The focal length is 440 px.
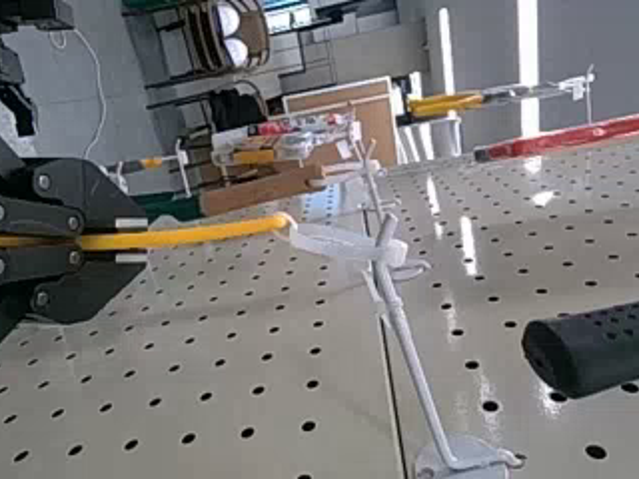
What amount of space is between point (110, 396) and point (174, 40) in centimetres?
384.5

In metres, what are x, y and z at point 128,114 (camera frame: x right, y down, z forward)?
(-1.220, -0.800, 2.761)

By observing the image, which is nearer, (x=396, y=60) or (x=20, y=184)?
(x=20, y=184)

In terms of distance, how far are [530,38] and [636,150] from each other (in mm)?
2908

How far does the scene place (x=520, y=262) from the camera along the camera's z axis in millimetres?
302

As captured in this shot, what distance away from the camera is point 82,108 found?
2.292 m

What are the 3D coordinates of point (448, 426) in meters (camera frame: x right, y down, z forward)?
(0.055, 0.079, 0.184)

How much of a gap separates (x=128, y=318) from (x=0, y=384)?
0.089 m

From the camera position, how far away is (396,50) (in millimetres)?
5637

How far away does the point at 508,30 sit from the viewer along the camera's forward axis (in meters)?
3.180

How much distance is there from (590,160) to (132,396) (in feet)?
1.687

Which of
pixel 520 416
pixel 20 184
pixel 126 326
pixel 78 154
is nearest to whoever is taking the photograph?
pixel 20 184

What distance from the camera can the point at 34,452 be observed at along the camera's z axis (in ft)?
0.711

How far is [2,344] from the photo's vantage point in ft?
1.104

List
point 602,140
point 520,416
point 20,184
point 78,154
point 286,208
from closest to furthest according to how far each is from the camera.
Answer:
point 20,184, point 520,416, point 602,140, point 286,208, point 78,154

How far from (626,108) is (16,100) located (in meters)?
2.531

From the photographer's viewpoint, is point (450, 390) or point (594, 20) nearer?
point (450, 390)

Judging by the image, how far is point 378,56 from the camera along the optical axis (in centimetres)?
565.0

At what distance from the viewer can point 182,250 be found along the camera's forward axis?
0.471m

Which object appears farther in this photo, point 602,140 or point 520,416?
point 602,140

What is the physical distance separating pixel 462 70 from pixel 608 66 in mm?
2189

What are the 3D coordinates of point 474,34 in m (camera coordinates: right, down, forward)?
(1.372, -1.818, 3.811)

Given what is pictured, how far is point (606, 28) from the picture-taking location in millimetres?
2186
